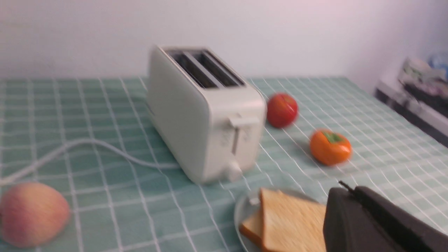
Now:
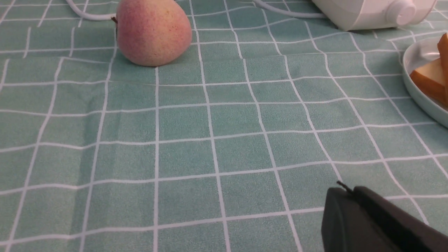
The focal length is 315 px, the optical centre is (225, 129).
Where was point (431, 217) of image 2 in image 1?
out of view
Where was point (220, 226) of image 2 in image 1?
out of view
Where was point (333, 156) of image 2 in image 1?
out of view
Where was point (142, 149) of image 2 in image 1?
out of view
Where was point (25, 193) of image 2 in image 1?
out of view
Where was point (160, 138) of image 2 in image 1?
out of view
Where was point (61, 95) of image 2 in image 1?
out of view
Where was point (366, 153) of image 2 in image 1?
out of view
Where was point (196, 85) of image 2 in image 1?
out of view
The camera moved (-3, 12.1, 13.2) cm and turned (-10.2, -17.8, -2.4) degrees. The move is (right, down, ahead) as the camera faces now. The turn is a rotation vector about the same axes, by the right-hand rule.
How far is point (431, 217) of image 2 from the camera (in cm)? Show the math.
Same point in image 1: out of view, so can't triangulate
Depth ≈ 23.0 cm
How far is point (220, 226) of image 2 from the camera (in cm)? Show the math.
Same point in image 1: out of view, so can't triangulate
Depth ≈ 20.6 cm
